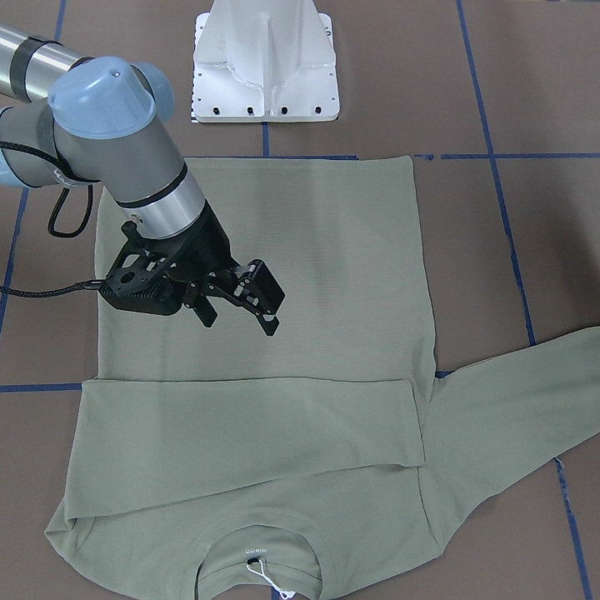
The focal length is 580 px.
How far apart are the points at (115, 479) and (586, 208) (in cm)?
85.9
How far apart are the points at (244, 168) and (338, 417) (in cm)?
45.6
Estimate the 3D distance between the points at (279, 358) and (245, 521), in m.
0.23
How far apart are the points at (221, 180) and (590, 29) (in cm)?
82.9
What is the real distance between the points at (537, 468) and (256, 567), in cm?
40.2
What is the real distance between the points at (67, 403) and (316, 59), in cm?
73.8
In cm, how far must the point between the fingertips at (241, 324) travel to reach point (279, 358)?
16.7
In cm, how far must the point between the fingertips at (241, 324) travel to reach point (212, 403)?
17.3
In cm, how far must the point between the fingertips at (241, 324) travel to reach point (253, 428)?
18.5
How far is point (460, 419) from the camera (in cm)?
81.5
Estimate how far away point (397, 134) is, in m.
1.03
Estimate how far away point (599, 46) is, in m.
1.15
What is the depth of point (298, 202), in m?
0.96
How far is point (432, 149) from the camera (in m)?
1.02
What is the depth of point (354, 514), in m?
0.76
